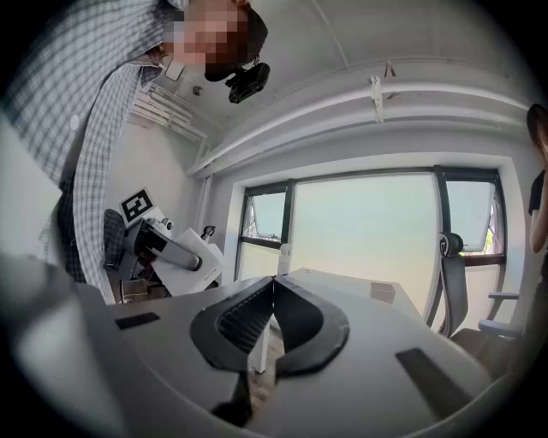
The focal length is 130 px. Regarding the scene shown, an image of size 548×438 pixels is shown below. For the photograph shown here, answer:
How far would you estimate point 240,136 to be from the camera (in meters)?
1.20

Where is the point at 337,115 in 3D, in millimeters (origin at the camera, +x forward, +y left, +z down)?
(804, -497, -795)

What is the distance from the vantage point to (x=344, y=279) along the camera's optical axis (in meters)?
0.83

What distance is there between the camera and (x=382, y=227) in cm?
104.0

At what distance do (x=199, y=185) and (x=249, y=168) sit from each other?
1331 mm

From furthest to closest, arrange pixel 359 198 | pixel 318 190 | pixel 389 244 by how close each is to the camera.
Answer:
pixel 318 190 → pixel 359 198 → pixel 389 244

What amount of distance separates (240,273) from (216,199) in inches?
54.07

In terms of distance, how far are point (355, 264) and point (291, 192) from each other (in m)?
1.11

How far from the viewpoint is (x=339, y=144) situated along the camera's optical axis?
3.524 ft

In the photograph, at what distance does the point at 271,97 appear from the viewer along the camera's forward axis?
64.34 inches

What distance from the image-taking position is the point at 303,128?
0.98 metres

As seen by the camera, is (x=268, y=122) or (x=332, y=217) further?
(x=332, y=217)

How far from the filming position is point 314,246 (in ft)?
4.65

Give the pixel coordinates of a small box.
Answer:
(382, 292)

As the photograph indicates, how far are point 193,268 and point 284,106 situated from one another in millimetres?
1933

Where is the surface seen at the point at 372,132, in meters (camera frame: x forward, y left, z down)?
(0.884, -0.886, -0.772)

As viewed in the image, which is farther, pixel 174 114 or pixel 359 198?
pixel 174 114

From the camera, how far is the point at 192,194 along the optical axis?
2.31 m
